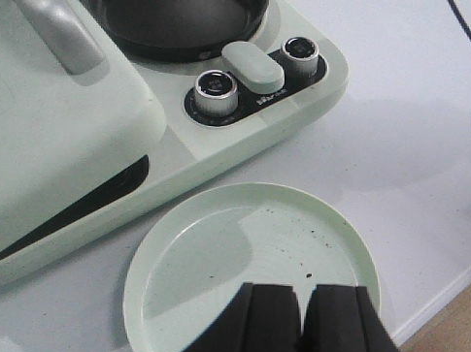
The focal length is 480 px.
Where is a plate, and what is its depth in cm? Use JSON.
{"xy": [233, 235], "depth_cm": 38.9}
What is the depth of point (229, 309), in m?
0.10
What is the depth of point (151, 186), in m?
0.34
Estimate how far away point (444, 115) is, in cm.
49.6
